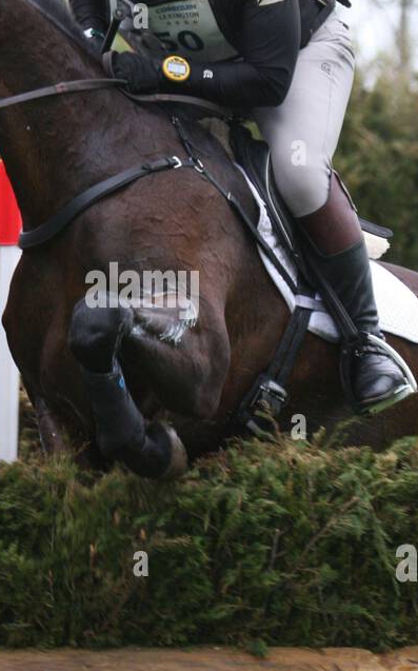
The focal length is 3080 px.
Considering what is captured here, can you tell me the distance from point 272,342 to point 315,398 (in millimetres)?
443

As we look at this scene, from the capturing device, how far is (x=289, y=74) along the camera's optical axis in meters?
8.00

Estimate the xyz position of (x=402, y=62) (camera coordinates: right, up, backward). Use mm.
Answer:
(1611, 2268, -25654)

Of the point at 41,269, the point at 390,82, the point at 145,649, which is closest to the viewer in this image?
the point at 145,649

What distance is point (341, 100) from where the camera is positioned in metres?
8.71

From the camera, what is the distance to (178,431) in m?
7.82

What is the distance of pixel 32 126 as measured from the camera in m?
7.98

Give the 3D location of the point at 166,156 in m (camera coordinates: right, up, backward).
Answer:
(-0.11, 0.46, -8.00)

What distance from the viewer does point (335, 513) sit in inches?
274

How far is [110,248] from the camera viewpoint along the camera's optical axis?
25.0 ft

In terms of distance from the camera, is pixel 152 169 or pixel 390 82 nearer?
pixel 152 169

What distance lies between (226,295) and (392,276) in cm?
173

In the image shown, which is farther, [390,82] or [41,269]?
[390,82]

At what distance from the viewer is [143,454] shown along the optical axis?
269 inches

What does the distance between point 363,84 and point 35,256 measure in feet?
56.2

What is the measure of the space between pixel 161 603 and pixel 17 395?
7.27ft

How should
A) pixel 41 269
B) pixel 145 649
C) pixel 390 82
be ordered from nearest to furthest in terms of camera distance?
pixel 145 649 < pixel 41 269 < pixel 390 82

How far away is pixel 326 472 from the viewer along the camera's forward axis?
7.05m

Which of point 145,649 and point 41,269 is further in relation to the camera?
point 41,269

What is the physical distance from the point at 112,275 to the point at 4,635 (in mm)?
1137

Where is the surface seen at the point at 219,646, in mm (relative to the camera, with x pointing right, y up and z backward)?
(23, -693, -6868)

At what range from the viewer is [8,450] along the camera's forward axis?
8.75 m

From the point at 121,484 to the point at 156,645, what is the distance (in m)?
0.37
